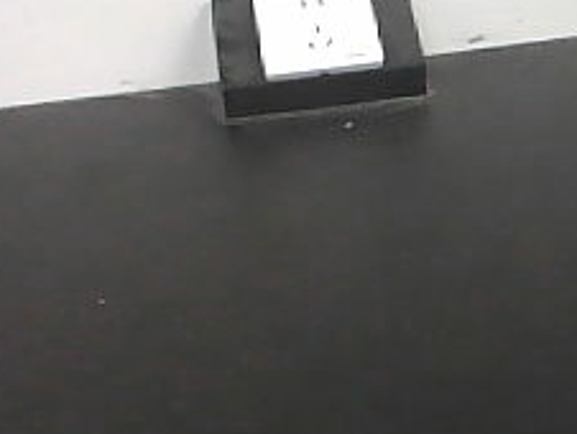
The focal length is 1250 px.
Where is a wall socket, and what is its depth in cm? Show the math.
Position in the image: (315, 24)
Opposite edges: (258, 33), (377, 18)
Span in the image = √((377 − 258)² + (33 − 18)²) = 120 px
True span ≈ 8.6 cm
Distance from the camera = focal length × true span ÷ span in the image = 1250 × 8.6 ÷ 120 = 89.6 cm
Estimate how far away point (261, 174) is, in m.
0.796
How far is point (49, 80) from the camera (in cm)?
95.8
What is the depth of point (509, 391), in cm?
54.7
